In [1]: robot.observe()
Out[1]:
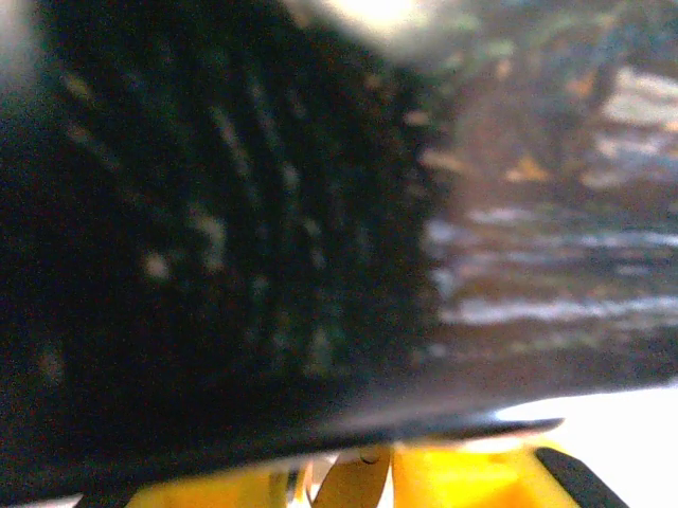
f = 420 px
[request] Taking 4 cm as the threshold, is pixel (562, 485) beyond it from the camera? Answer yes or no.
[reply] Yes
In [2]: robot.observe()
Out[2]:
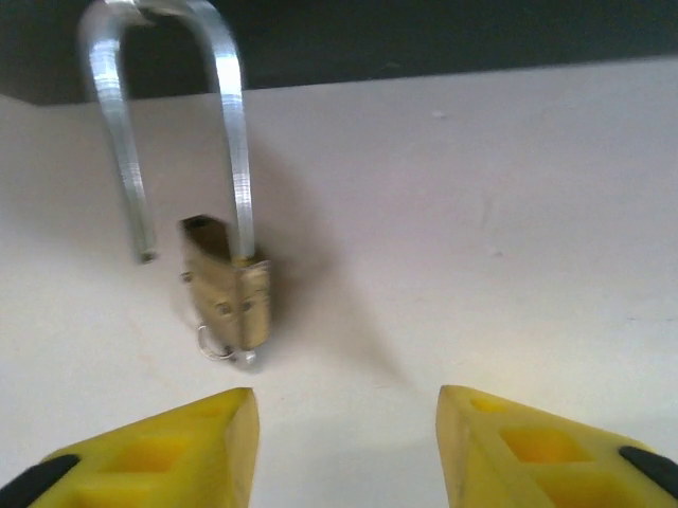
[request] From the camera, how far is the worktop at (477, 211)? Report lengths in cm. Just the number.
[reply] 10.0
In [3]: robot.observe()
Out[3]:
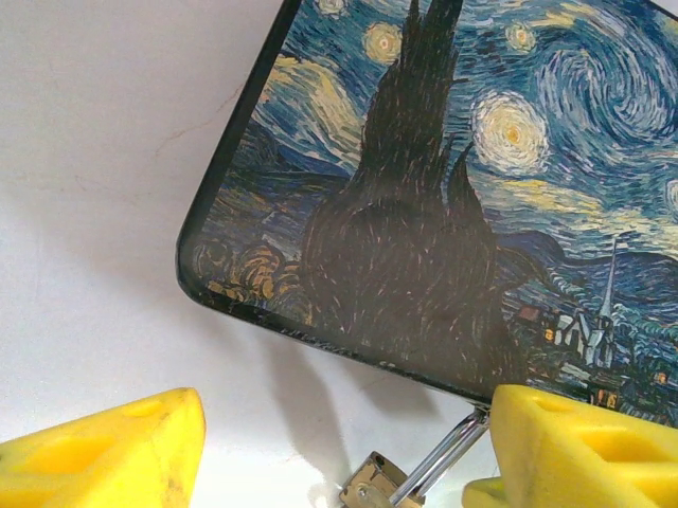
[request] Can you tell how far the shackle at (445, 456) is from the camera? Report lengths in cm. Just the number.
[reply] 15.7
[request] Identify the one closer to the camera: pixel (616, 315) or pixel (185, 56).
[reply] pixel (616, 315)
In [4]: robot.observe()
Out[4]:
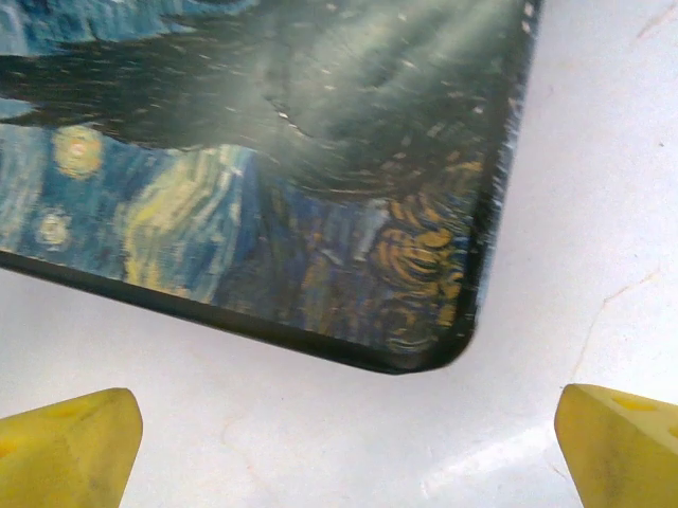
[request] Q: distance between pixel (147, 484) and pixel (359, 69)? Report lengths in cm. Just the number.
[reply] 21.7
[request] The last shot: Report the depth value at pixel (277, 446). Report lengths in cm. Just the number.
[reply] 18.2
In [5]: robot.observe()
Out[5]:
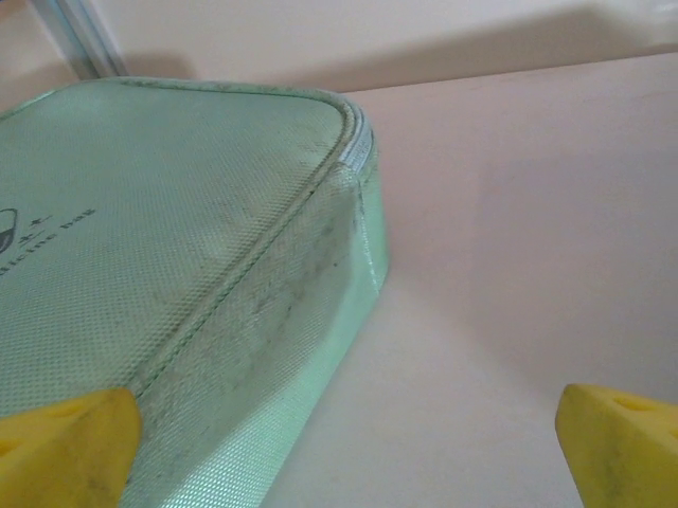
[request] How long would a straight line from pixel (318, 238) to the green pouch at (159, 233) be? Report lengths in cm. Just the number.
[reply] 5.5
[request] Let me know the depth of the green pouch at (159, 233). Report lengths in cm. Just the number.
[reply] 14.2
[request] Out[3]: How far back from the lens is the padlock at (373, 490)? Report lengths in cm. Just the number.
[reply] 18.6
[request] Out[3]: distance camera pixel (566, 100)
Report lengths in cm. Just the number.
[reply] 15.3
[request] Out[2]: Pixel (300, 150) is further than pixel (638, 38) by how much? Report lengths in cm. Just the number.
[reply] 3.6
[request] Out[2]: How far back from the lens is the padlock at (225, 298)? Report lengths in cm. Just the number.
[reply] 10.1
